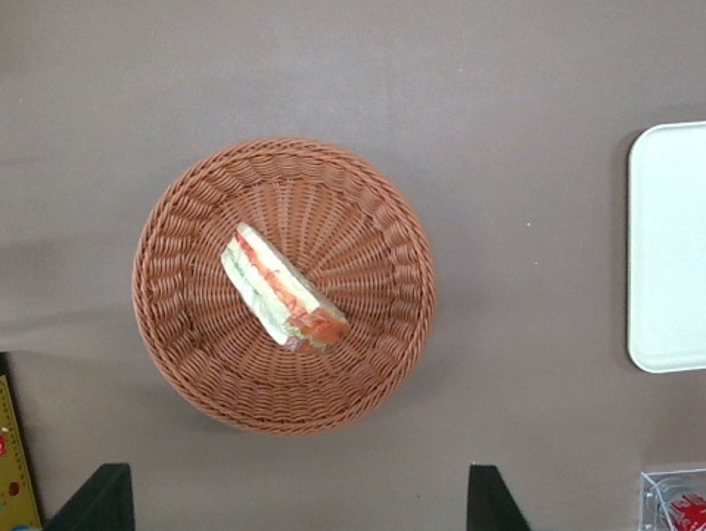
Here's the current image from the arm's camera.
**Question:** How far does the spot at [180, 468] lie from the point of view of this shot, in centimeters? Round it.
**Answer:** From the lens, the spot at [180, 468] is about 63 cm away.

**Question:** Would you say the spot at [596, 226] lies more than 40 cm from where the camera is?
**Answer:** Yes.

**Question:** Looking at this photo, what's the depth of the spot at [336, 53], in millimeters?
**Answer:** The depth of the spot at [336, 53] is 579 mm.

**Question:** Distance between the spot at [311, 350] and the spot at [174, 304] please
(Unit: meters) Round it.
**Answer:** The distance of the spot at [311, 350] from the spot at [174, 304] is about 0.15 m.

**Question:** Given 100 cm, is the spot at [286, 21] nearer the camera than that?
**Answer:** Yes.

